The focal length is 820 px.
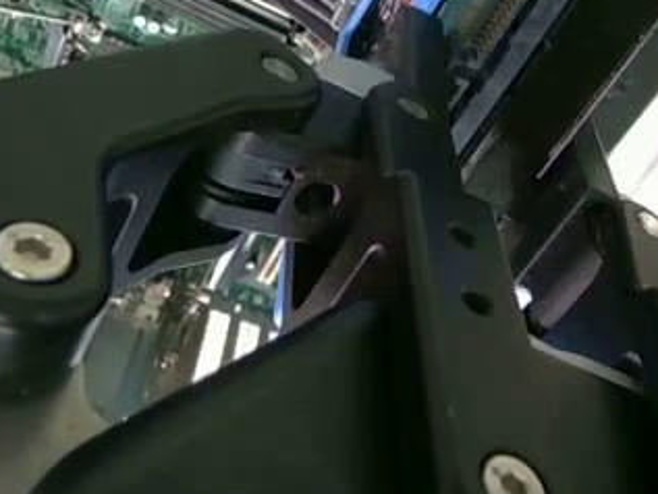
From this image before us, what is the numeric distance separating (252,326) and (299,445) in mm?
479

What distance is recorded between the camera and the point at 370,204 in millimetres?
101

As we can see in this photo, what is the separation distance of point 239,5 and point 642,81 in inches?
8.86

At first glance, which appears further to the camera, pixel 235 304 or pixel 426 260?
pixel 235 304

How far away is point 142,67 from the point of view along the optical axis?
97mm

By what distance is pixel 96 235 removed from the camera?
7.5cm

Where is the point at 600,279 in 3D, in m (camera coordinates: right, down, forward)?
(0.039, 0.005, 0.117)

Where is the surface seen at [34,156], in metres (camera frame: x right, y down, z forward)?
(-0.028, -0.009, 0.080)

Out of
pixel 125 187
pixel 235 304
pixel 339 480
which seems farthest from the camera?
pixel 235 304

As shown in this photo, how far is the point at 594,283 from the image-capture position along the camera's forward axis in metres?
0.118

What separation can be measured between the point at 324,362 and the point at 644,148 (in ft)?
1.445

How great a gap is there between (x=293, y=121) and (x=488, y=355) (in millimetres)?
45

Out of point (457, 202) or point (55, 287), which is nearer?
point (55, 287)

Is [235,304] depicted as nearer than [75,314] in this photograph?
No

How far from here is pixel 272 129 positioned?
0.348 feet

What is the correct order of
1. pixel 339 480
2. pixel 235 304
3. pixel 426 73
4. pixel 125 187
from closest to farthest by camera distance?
1. pixel 339 480
2. pixel 125 187
3. pixel 426 73
4. pixel 235 304

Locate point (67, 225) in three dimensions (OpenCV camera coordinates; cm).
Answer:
(-2.3, -0.2, 7.5)

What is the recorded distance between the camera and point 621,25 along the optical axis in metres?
0.125

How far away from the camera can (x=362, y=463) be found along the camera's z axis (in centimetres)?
7.1

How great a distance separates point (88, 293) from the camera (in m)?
0.071

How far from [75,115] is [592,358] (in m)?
0.071

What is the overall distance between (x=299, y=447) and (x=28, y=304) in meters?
0.024

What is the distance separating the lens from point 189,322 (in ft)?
1.693
